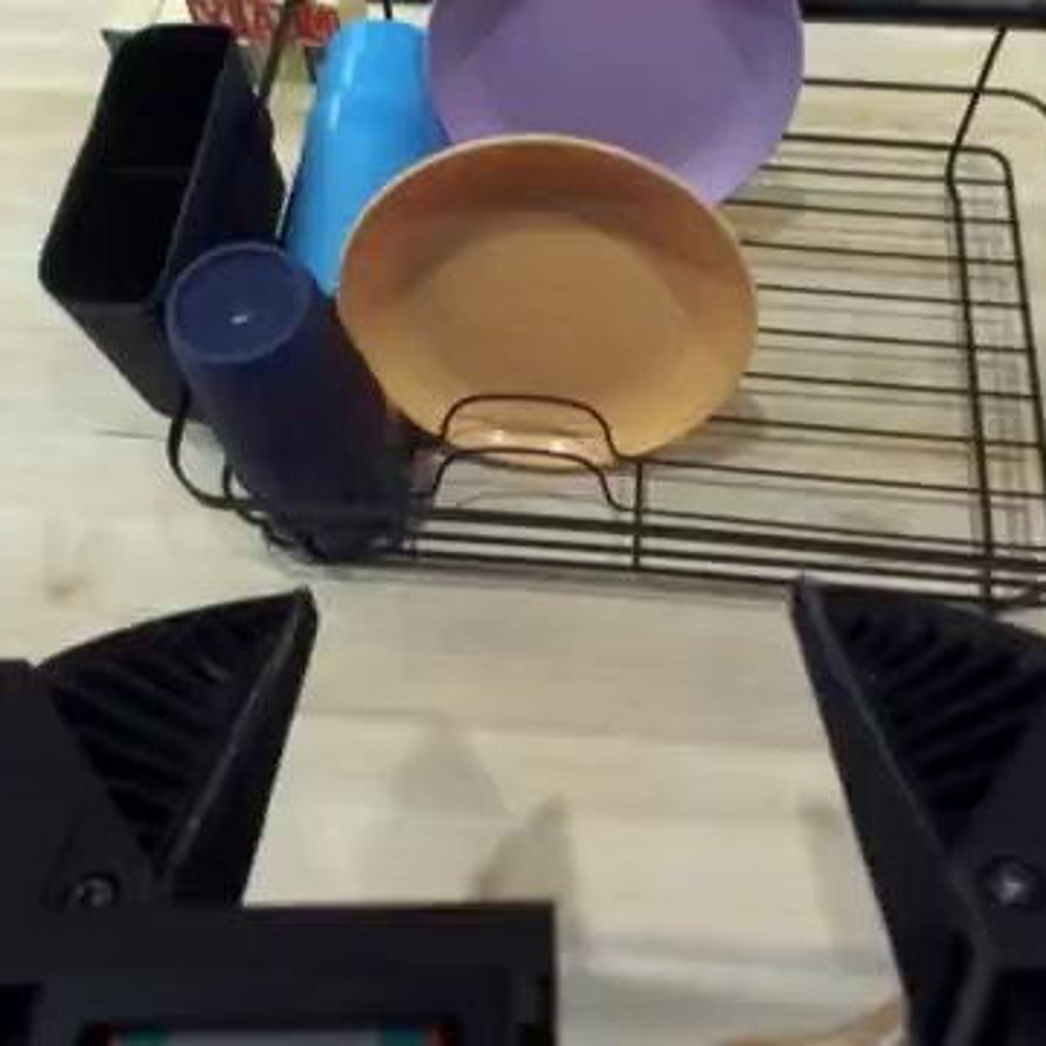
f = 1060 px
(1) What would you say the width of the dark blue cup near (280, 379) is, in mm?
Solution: About 61 millimeters
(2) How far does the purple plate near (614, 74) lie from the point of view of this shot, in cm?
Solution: About 51.6 centimeters
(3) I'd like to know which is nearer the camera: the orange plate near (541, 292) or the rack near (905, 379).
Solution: The orange plate
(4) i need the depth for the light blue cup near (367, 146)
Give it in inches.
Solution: About 19.6 inches
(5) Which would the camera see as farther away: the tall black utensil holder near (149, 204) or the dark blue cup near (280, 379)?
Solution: The tall black utensil holder
